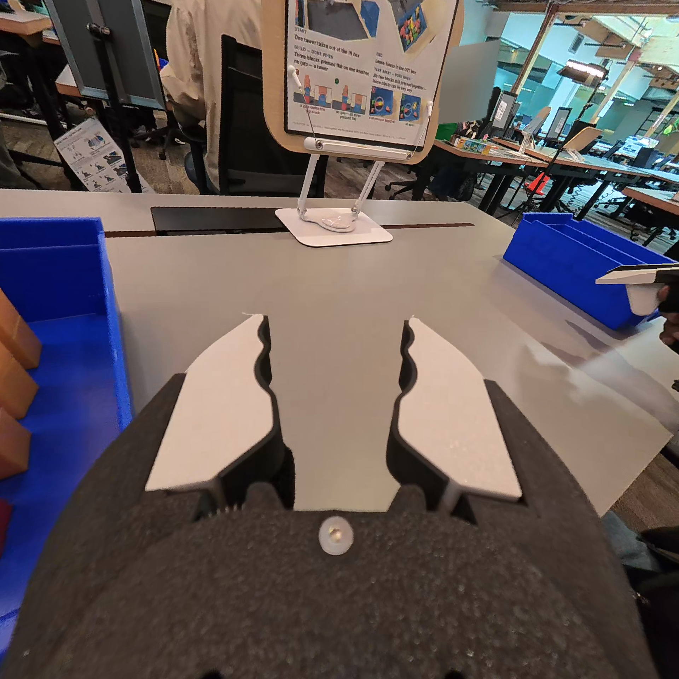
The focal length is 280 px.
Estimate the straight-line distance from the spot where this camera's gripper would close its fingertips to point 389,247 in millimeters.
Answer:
505

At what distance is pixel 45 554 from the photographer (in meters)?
0.049

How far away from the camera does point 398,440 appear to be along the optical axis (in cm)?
7.1

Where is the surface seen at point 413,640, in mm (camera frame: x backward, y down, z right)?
(-39, 41, 10)

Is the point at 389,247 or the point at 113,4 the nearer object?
the point at 389,247

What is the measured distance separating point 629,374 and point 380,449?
447 millimetres

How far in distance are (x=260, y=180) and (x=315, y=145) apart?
0.929 metres

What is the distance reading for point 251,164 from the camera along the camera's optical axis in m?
1.174

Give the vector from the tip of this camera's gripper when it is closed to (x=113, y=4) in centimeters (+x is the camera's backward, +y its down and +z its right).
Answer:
(-58.3, -84.6, -57.5)

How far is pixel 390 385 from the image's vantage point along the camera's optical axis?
1.073ft

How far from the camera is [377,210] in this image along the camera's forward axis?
74.9 centimetres

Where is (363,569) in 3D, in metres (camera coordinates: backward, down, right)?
(-0.045, 0.037, 0.004)

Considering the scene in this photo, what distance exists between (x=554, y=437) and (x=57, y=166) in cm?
319.1

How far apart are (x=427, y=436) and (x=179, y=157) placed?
377.1 cm

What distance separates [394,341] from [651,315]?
519 millimetres

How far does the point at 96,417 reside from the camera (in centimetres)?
23.5

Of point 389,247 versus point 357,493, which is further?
point 389,247

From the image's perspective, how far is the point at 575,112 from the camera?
4.144 meters

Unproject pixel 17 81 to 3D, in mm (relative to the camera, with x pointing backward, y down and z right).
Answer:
(-1681, -1525, -1900)

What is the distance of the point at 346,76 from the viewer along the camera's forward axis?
42.3 centimetres

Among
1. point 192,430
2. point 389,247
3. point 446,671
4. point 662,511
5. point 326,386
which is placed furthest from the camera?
point 662,511

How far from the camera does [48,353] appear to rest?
10.54 inches

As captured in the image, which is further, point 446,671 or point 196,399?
point 196,399

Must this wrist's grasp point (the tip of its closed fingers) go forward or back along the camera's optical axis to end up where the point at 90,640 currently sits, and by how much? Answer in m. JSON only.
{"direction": "back", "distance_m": 0.105}

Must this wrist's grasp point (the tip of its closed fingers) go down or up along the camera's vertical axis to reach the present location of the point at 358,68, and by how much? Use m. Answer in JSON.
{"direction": "up", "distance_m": 0.393}

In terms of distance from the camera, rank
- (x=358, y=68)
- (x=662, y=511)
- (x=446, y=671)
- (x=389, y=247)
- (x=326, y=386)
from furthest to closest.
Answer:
(x=662, y=511) → (x=389, y=247) → (x=358, y=68) → (x=326, y=386) → (x=446, y=671)

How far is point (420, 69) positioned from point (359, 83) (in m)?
0.121
